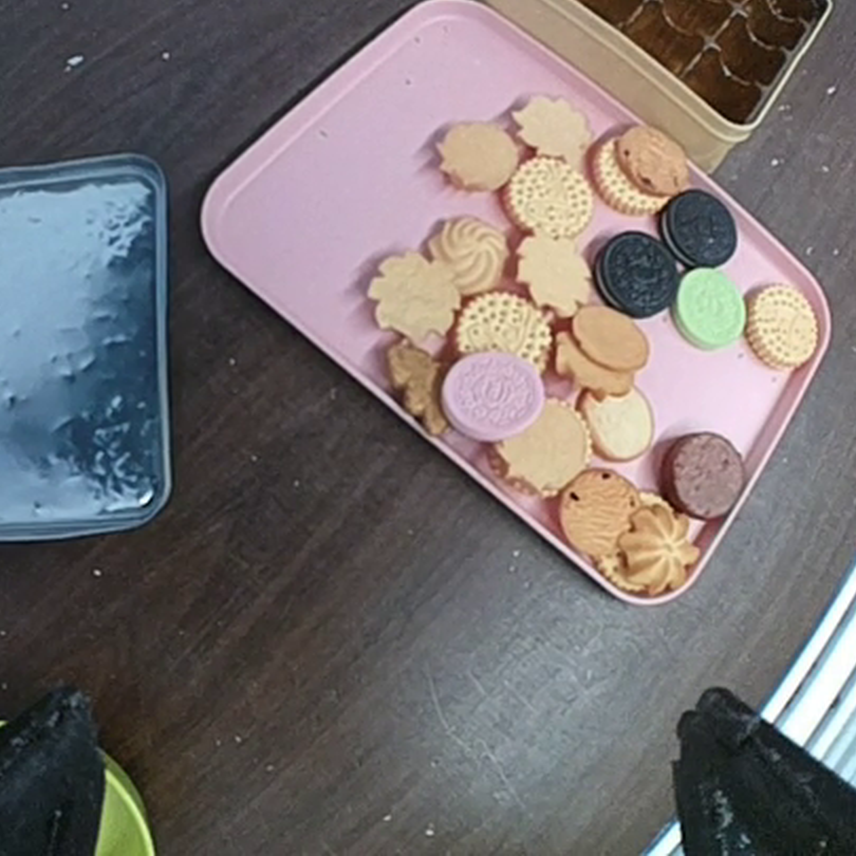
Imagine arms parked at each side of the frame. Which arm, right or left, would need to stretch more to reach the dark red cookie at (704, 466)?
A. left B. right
A
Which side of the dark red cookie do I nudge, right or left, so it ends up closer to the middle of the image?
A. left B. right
B
